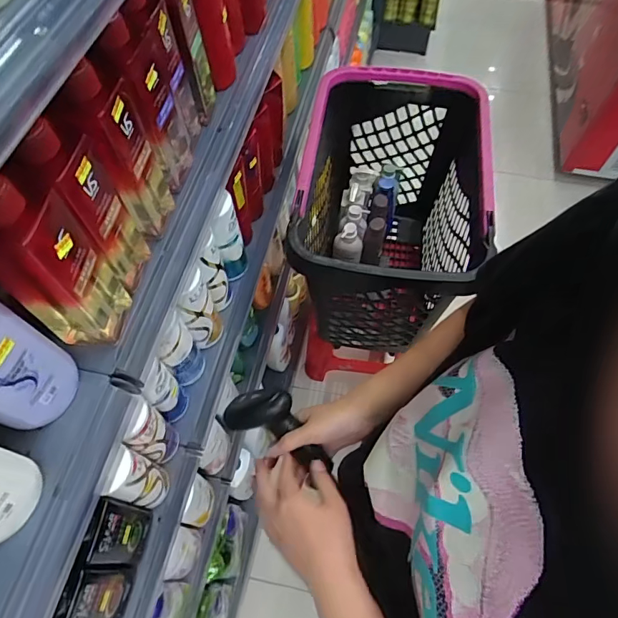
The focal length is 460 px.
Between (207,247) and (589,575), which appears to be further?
(207,247)

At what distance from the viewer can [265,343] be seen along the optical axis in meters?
1.385

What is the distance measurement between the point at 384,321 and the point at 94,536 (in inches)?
26.45

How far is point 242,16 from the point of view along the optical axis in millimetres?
688

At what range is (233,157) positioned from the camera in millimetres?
793

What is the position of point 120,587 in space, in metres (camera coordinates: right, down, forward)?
(-0.252, 0.372, 0.612)

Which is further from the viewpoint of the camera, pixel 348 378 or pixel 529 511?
pixel 348 378

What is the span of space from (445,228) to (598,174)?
52.75 inches

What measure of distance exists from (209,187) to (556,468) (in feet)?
1.978

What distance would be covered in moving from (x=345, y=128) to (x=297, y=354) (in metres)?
0.772

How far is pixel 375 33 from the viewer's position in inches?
98.20

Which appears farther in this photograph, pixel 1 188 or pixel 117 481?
pixel 117 481

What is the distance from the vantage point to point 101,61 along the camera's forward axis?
42.5 centimetres

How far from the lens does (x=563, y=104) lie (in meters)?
2.280

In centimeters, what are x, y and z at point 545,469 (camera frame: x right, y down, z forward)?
(14.6, 9.9, 28.4)

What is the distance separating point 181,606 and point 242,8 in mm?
1050

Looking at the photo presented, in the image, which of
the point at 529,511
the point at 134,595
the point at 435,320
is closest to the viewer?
the point at 529,511

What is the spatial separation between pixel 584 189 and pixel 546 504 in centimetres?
218.9

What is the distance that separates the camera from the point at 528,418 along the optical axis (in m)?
0.298

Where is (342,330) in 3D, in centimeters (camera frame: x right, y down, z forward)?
(8.0, 5.3, 110.6)

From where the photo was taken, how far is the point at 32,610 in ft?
1.542

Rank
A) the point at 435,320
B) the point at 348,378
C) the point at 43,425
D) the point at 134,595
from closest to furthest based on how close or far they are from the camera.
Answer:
1. the point at 43,425
2. the point at 134,595
3. the point at 435,320
4. the point at 348,378

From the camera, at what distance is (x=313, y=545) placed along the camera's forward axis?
442mm
